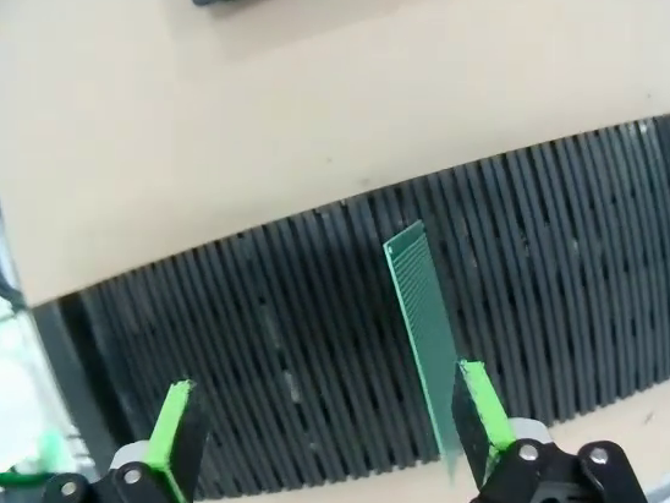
### Can you tell how far the rack near (264, 331) is from the camera? In cm, please.
26

### What depth would a depth sensor at the camera report for point (669, 359)? In cm, please.
24

### What's the z-distance of point (378, 381) from the camera? In cm, please.
26

### what depth is point (267, 60) at
In cm, please.
27

### How far is point (620, 121) from me, looking through this camera? In cm, please.
24

### Could you estimate how far point (251, 383) is from the camera? In cm, please.
27

### Can you tell how far point (580, 146) is from the camera? In cm, please.
23

### How far does the rack near (264, 331) sit from point (580, 146)? In cm, please.
22

